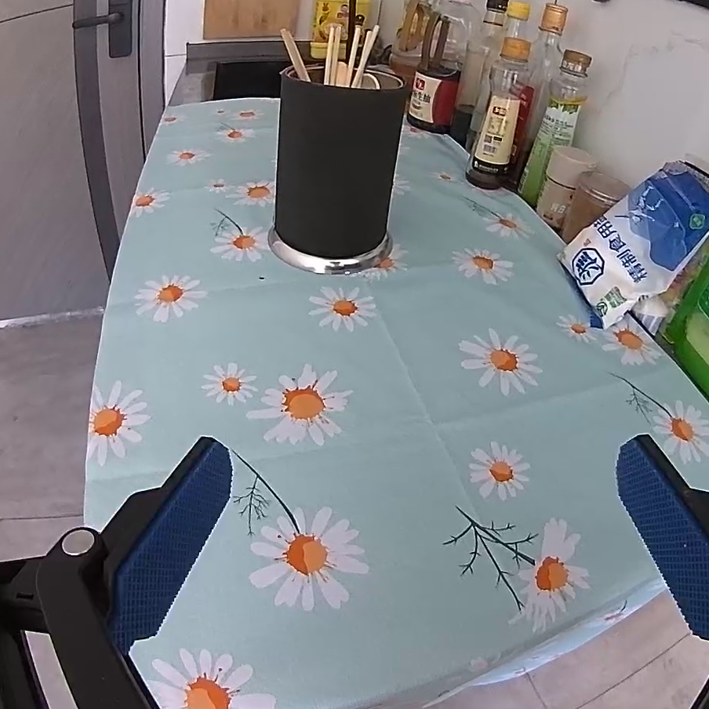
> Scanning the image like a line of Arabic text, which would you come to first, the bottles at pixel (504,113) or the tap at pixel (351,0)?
the bottles
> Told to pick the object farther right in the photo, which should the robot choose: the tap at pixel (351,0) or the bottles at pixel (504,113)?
the bottles
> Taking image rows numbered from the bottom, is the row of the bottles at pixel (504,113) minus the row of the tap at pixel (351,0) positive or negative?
negative
